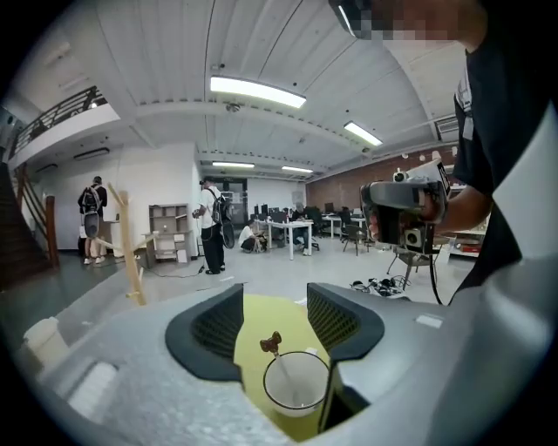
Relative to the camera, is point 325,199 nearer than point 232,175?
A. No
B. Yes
A. No
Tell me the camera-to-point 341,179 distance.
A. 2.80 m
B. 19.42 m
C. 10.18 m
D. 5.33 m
D. 5.33 m
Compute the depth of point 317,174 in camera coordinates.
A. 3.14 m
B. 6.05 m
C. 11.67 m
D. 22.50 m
B. 6.05 m
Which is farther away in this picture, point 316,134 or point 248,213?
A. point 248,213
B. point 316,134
A. point 248,213
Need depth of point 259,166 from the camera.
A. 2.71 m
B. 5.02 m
B. 5.02 m
